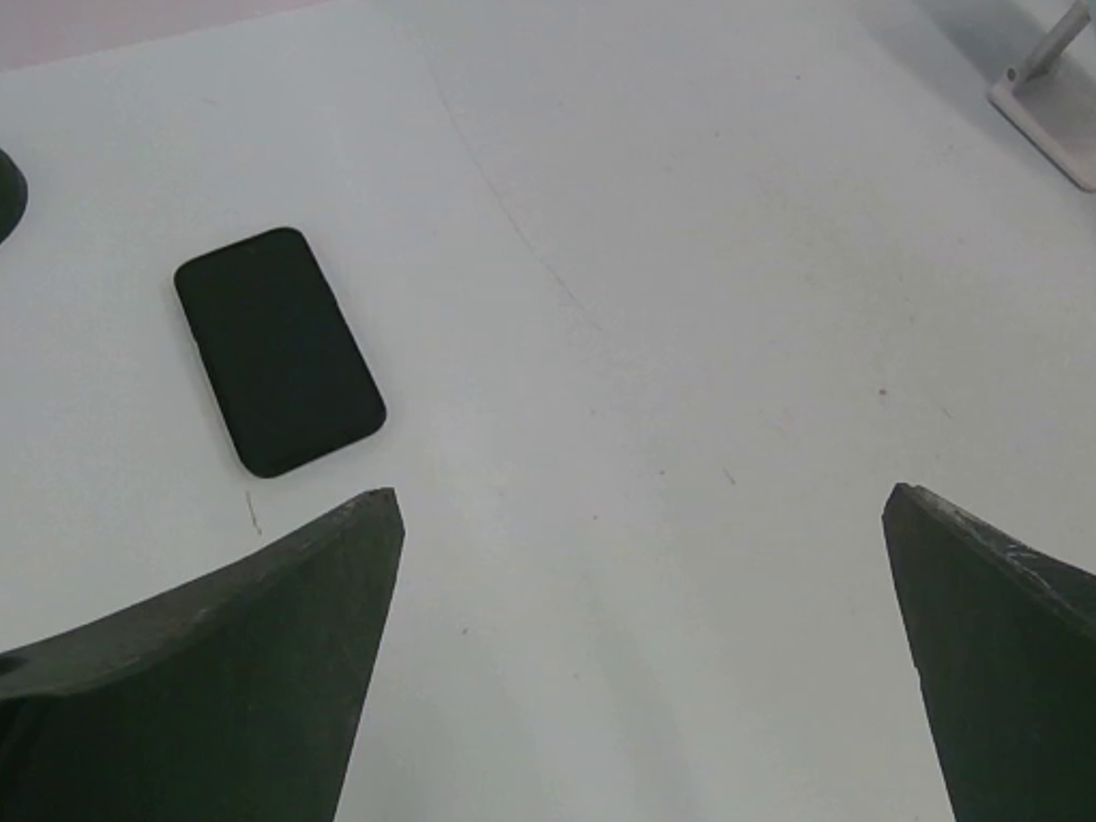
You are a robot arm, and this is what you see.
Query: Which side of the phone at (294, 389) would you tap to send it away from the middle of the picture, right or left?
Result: right
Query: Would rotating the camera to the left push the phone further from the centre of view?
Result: no
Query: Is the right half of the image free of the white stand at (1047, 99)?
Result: no
